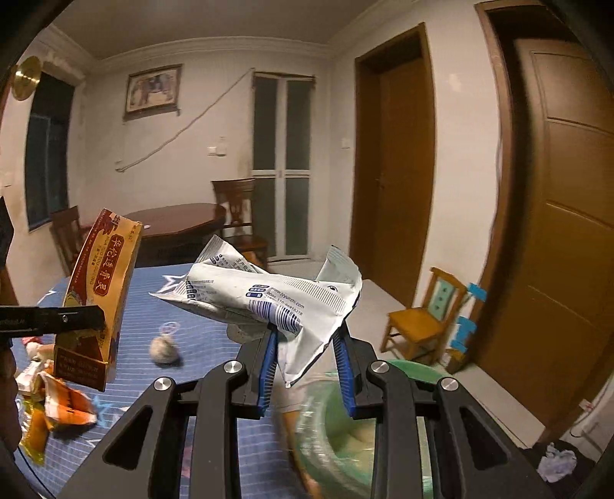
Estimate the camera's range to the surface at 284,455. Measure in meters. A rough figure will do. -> approximately 0.2 m
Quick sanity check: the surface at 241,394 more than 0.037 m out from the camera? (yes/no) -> yes
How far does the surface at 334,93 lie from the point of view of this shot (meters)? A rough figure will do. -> approximately 2.1 m
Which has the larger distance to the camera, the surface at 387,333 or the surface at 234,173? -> the surface at 234,173
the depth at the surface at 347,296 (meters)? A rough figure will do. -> approximately 0.1 m
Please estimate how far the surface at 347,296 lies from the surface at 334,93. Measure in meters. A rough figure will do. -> approximately 2.7 m
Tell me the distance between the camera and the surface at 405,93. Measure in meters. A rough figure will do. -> approximately 1.4 m
